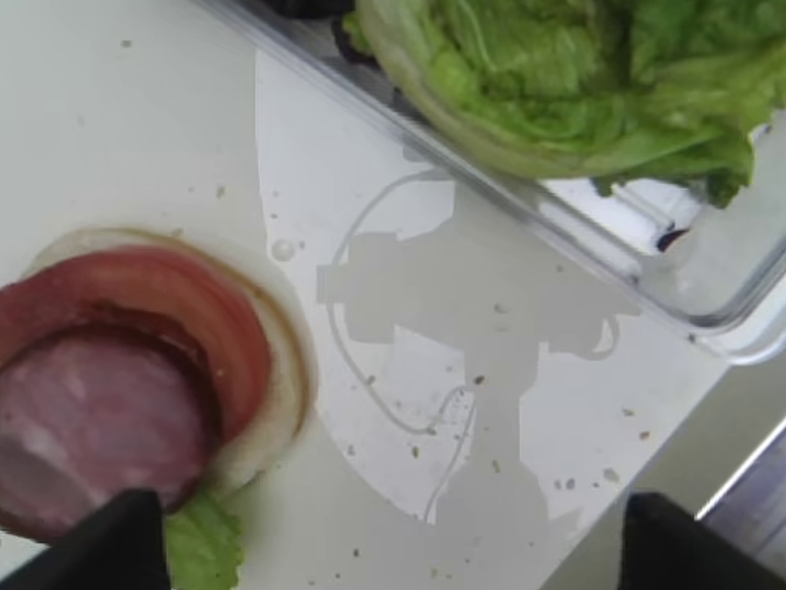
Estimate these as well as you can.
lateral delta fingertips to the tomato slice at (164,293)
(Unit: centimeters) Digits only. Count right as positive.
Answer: -5.7
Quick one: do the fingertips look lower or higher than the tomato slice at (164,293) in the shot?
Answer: Lower.
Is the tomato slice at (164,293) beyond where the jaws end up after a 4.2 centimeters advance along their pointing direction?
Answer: Yes.
